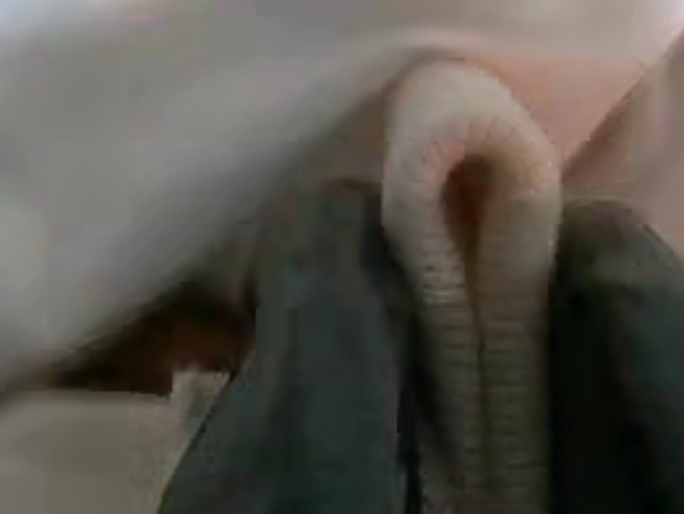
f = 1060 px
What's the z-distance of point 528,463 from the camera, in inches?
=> It's roughly 3.2 in from the lens.
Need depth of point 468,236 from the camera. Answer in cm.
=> It's about 8.2 cm away.
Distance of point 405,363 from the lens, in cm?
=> Its depth is about 7.1 cm.
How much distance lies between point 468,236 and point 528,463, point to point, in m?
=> The distance is about 0.018 m.
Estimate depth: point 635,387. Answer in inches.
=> 2.7 in from the camera.
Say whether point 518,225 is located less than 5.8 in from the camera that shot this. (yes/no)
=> yes
